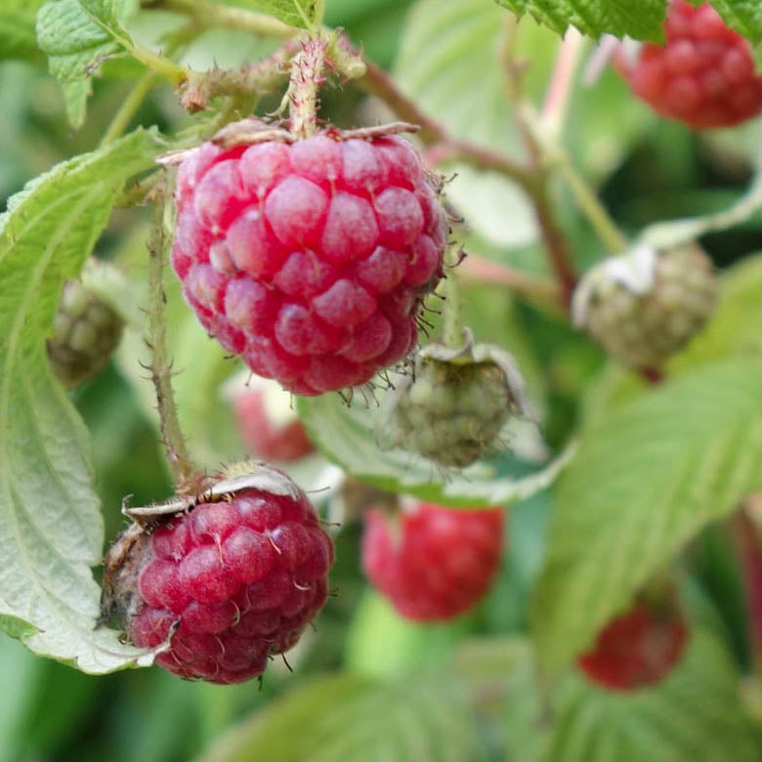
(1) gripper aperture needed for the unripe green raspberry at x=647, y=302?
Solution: 1.1 cm
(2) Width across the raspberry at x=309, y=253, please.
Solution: 1.6 cm
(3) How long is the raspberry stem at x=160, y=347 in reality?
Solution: 2.1 cm
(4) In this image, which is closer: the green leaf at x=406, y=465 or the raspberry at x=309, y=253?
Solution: The raspberry
